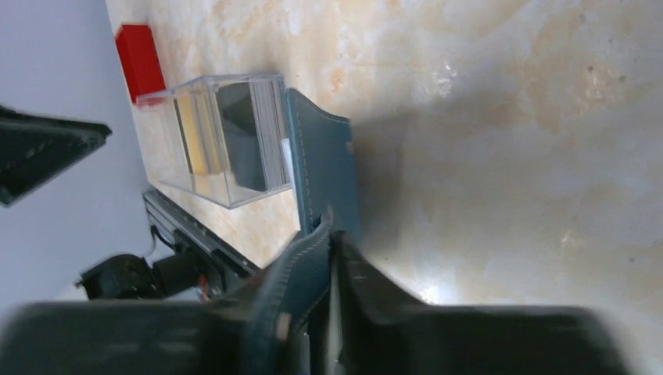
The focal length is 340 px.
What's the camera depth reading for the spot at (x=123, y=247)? 75.9 cm.
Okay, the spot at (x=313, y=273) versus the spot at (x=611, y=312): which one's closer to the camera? The spot at (x=313, y=273).
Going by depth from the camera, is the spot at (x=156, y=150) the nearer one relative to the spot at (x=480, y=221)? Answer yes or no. No.
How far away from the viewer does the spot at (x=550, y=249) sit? 14.9 cm.
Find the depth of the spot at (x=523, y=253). 15.8 cm.
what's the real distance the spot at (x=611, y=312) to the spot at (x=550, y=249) 3.2 cm.
